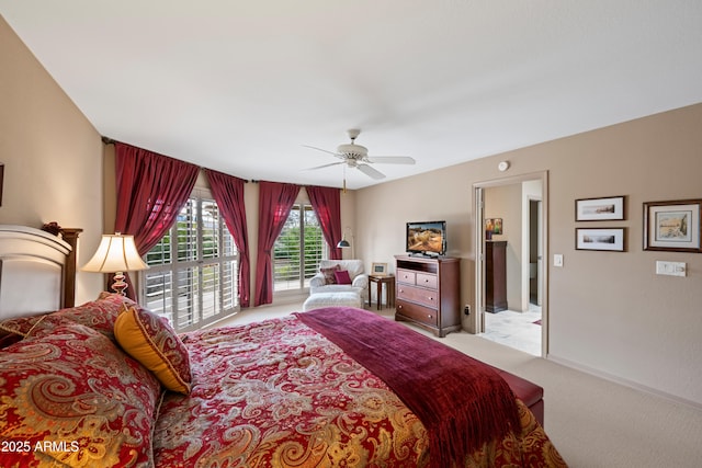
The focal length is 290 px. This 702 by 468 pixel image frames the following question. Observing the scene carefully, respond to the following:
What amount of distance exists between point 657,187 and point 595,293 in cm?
110

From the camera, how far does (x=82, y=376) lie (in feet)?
3.02

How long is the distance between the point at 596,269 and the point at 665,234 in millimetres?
597

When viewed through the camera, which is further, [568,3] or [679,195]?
[679,195]

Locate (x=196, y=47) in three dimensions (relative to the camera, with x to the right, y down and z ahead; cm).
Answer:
(-86, -104, 159)

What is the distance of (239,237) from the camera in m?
4.86

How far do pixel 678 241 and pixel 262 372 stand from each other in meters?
3.41

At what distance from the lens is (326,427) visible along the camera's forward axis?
1.10 meters

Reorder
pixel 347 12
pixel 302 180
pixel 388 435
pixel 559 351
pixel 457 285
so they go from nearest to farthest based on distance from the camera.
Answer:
pixel 388 435 → pixel 347 12 → pixel 559 351 → pixel 457 285 → pixel 302 180

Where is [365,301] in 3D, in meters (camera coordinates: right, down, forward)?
(0.30, 1.38, 5.80)

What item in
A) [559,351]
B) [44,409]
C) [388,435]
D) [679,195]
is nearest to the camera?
[44,409]

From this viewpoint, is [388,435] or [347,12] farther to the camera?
[347,12]

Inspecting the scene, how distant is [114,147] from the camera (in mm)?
3092

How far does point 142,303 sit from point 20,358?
9.56 ft

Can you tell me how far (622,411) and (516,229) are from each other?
3315 millimetres

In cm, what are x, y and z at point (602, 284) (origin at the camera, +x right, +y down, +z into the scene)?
(250, 50, 284)

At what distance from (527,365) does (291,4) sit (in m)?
3.77

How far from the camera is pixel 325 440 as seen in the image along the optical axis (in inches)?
41.5

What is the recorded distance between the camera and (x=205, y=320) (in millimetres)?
4246

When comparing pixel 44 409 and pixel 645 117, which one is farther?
pixel 645 117

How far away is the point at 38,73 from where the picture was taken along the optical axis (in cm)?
172

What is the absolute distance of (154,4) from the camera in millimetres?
1302

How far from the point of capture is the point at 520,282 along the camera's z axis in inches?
202
